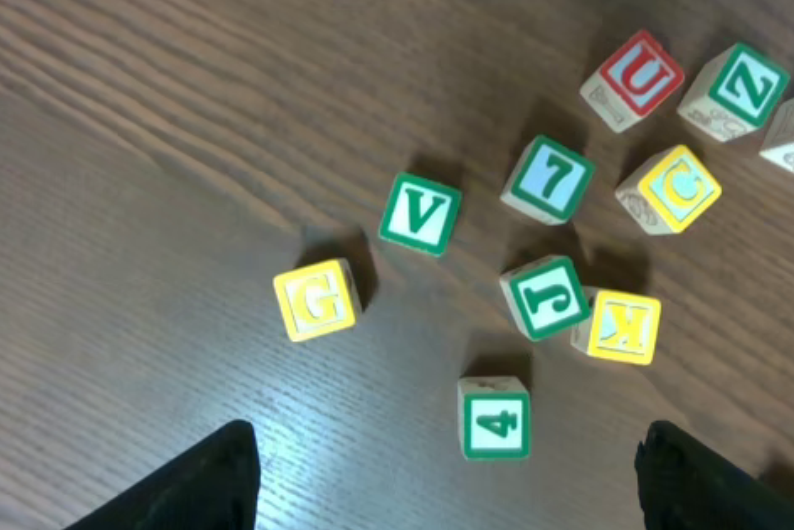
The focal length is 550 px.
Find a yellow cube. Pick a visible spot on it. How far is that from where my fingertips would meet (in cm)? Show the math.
Where the fingertips would meet: at (439, 453), depth ≈ 9.5 cm
Yellow cube: at (315, 286), depth ≈ 24.0 cm
Forward = object depth - fingertip depth = 24.0 - 9.5 = 14.5 cm
Right of the fingertips ≈ -5.6 cm
Down from the fingertips ≈ -2.2 cm
Distance = √(forward² + right² + down²) = √(14.5² + (-5.6)² + (-2.2)²) = 15.7 cm
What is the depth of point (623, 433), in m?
0.277
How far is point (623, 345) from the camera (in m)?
0.246
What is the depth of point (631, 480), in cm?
27.8
